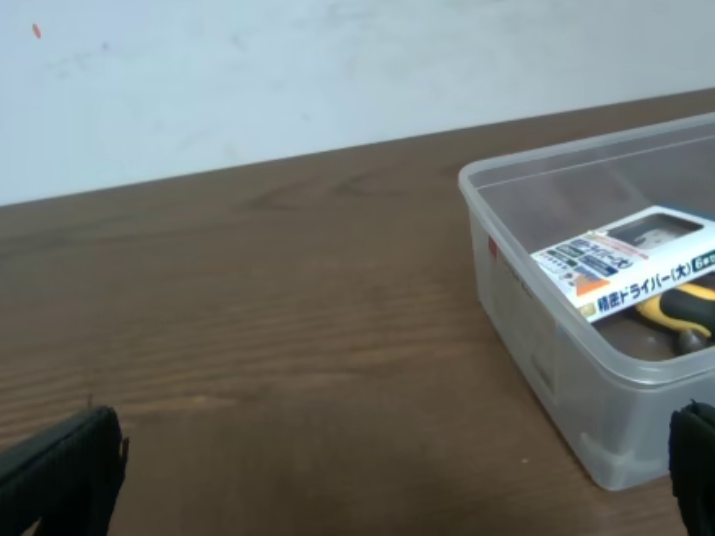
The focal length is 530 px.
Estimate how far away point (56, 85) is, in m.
0.511
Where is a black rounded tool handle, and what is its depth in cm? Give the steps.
Location: (686, 308)
Endpoints: (698, 331), (712, 291)
Span in the image = sqrt((712 - 698)^2 + (331 - 291)^2) = 42 px
Real span: about 2.5 cm
Depth = focal length * real span / span in the image = 530 * 2.5 / 42 = 31.5 cm
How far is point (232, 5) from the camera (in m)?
0.501
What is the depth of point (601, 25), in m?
0.587
